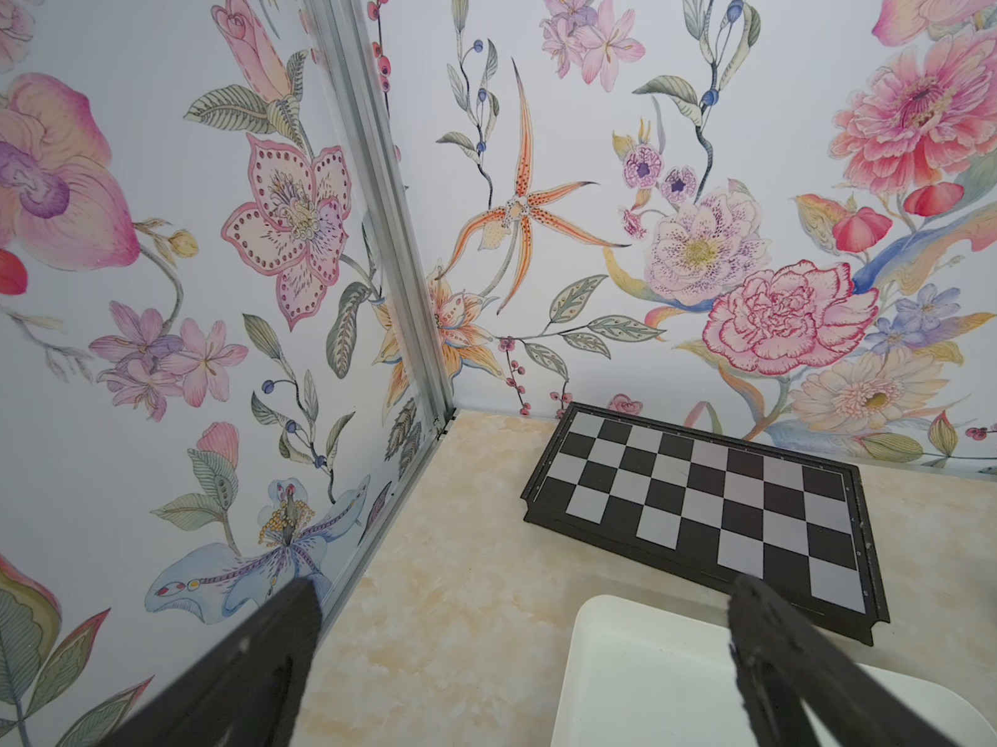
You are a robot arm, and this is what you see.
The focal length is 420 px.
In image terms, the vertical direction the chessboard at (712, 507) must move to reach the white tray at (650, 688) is down.
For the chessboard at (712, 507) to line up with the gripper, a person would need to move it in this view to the left.
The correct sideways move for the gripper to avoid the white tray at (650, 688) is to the left.
